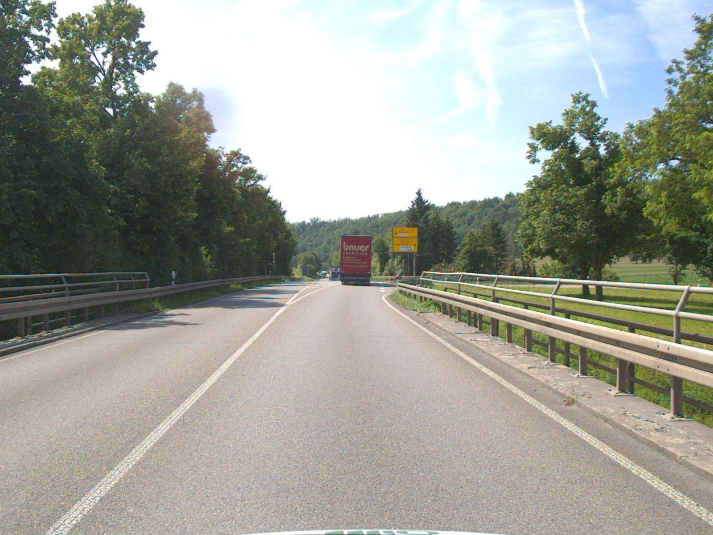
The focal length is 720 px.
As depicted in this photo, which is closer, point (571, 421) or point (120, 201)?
point (571, 421)

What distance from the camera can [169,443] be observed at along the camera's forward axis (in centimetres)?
617

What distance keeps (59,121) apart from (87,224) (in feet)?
12.1

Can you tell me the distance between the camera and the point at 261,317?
831 inches

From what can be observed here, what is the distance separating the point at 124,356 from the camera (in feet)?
40.1

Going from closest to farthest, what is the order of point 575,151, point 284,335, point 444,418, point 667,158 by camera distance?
point 444,418, point 284,335, point 667,158, point 575,151

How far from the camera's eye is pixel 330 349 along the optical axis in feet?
43.4

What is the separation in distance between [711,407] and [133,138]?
27347 millimetres

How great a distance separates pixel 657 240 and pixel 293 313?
3002 centimetres

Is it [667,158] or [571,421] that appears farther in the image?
[667,158]

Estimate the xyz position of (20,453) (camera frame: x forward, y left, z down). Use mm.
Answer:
(5855, 2752, 1453)

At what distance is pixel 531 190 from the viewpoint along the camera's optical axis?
4609 cm

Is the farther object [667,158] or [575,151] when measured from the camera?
[575,151]

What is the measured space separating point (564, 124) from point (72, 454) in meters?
42.7

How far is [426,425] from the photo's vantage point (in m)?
7.02

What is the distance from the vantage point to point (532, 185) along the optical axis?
151ft

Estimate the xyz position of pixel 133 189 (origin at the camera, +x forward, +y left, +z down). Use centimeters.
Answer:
(3075, 961, -320)

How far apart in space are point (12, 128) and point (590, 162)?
3078 centimetres

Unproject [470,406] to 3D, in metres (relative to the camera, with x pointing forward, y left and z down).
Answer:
(8.00, -1.26, 1.47)

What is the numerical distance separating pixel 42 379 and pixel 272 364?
3.33 m

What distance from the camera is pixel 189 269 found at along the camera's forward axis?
40.2 meters

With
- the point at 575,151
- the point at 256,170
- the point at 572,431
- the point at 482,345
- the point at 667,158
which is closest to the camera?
the point at 572,431

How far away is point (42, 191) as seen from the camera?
21379mm
